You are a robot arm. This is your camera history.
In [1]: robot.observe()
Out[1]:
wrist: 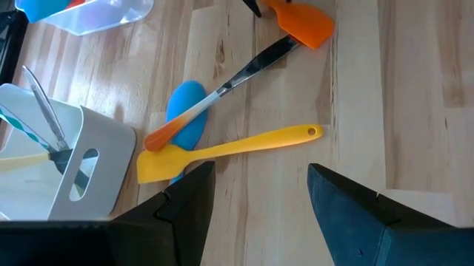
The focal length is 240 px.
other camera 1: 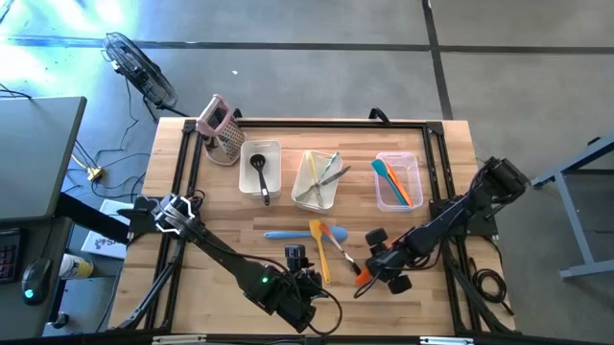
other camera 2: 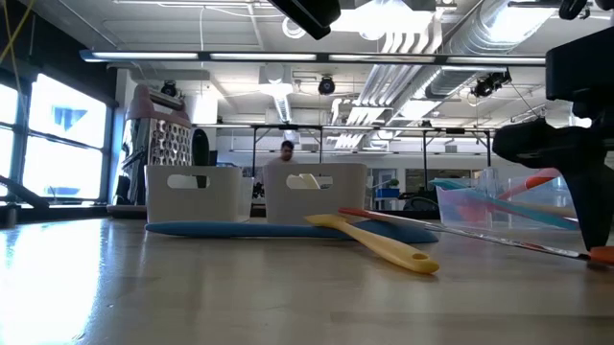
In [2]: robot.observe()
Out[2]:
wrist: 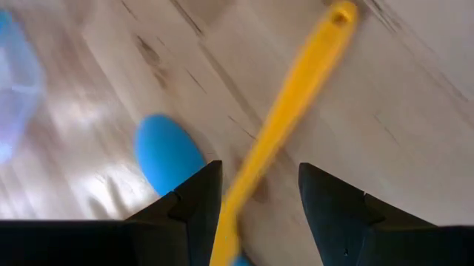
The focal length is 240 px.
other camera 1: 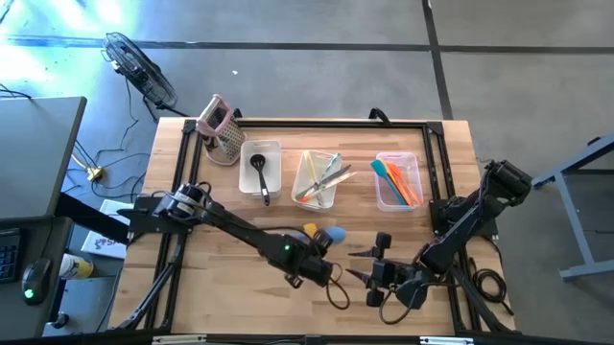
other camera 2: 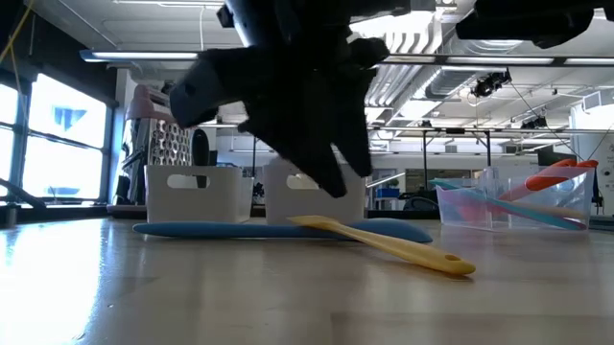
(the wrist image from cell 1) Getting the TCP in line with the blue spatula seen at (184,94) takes 75mm to the left and 3mm up.
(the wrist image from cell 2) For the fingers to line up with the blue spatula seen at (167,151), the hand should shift 63mm to the left.
